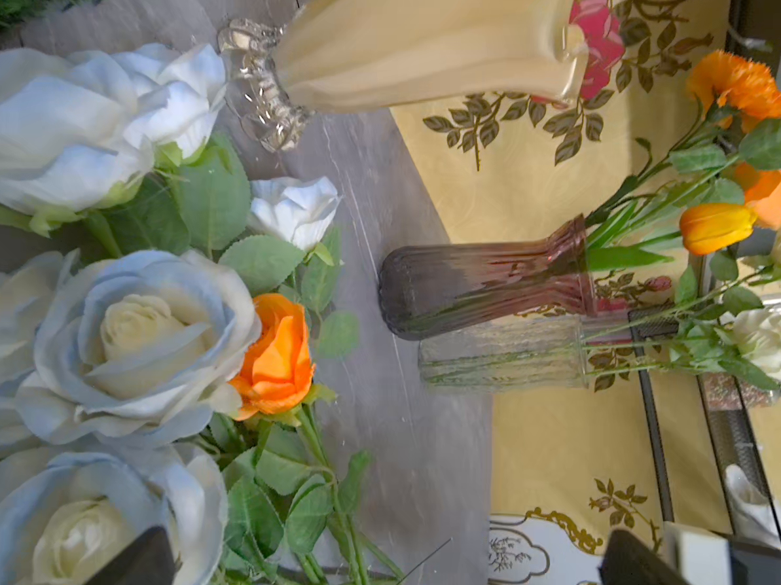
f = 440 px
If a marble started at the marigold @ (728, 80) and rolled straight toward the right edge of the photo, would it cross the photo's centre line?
no
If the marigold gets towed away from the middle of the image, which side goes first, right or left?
right
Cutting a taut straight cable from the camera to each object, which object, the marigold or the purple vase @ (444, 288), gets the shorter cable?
the marigold
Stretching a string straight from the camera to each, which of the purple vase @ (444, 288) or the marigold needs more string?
the purple vase
